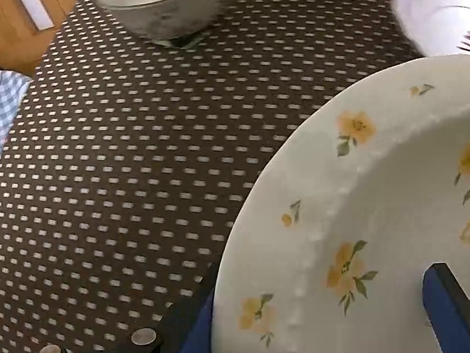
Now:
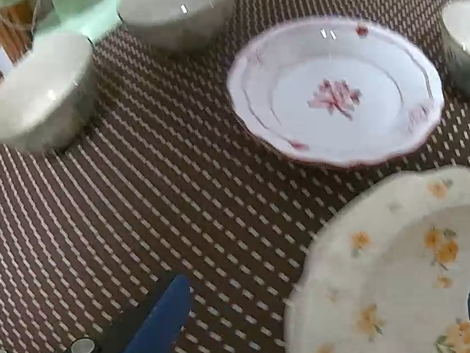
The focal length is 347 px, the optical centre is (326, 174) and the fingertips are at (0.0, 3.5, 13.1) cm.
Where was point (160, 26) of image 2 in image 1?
out of view
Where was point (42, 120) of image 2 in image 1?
out of view
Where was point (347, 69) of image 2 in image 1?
out of view
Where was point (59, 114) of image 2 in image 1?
out of view
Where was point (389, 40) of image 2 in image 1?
out of view
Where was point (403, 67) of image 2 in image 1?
out of view
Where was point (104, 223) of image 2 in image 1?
[251, 111]
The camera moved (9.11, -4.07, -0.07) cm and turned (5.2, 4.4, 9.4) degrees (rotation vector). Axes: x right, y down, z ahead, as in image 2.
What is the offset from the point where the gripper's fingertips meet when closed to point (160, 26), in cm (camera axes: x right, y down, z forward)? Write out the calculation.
Match in image 1: out of view, so can't triangulate
Depth by eye ≈ 25.0 cm
Right of the camera ≈ -14.1 cm
Down from the camera ≈ -12.6 cm
Offset = (right, down, depth) - fingertips = (-14.1, -12.6, 25.0) - (0.0, 3.5, 13.1) = (-14.1, -16.1, 11.9) cm
Between the fingers? no
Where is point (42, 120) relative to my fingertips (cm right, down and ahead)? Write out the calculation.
Match in image 1: out of view, so can't triangulate
Depth by eye ≈ 18.9 cm
Right of the camera ≈ -20.9 cm
Down from the camera ≈ -4.0 cm
Offset = (right, down, depth) - fingertips = (-20.9, -4.0, 18.9) - (0.0, 3.5, 13.1) = (-20.9, -7.5, 5.8) cm
Between the fingers? no
